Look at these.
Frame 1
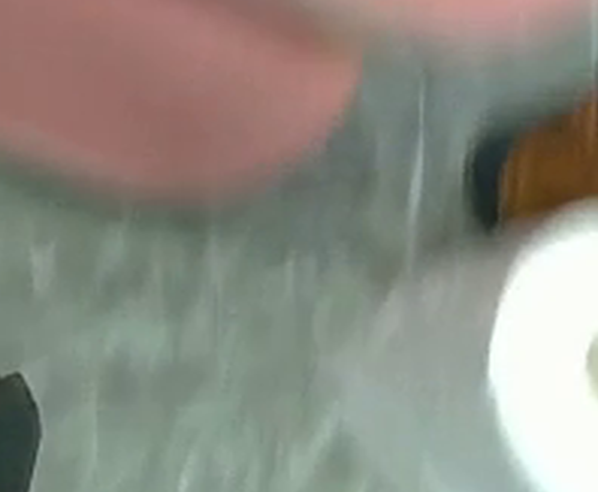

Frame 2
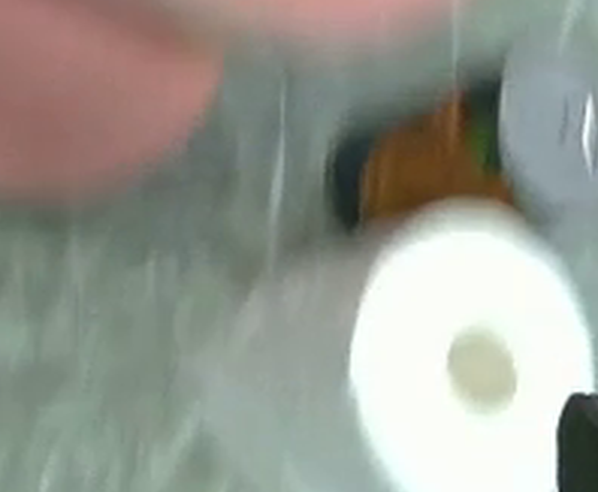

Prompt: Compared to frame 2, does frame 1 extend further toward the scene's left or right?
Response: Left.

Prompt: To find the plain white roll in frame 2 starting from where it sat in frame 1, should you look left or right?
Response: Left.

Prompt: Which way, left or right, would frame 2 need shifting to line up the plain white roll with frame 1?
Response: Right.

